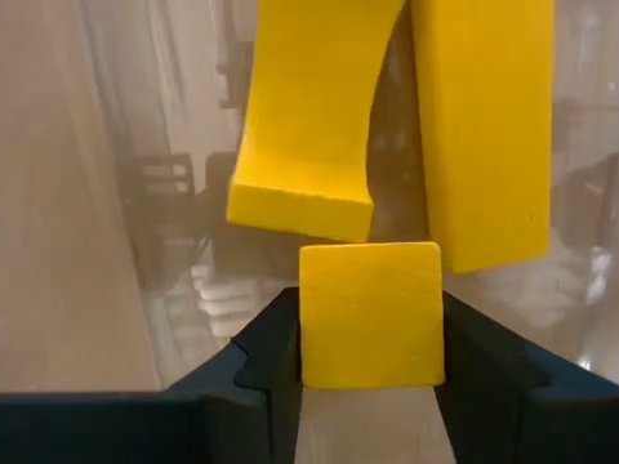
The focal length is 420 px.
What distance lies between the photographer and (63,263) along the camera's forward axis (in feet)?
0.429

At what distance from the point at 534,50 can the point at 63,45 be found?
12.0 centimetres

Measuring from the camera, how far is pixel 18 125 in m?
0.117

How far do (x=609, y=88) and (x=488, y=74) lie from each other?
62mm

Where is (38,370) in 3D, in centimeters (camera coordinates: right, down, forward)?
(-9.1, 4.6, 14.0)

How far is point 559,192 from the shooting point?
0.134 metres

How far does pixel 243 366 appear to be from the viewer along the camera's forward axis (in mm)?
66

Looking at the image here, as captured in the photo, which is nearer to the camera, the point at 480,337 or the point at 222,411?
the point at 222,411

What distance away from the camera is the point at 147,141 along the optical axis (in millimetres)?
123

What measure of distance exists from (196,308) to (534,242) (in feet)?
0.345

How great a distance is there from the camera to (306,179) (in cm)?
10.0

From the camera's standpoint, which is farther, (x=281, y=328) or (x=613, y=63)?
(x=613, y=63)

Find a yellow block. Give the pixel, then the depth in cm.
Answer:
(369, 348), 8.6 cm

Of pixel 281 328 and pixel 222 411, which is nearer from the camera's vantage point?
pixel 222 411

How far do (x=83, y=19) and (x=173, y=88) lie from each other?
27 mm

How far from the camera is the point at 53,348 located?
5.46 inches

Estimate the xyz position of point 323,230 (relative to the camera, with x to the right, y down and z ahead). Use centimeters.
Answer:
(0.3, 0.0, 9.9)

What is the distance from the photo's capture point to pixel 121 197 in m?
0.127
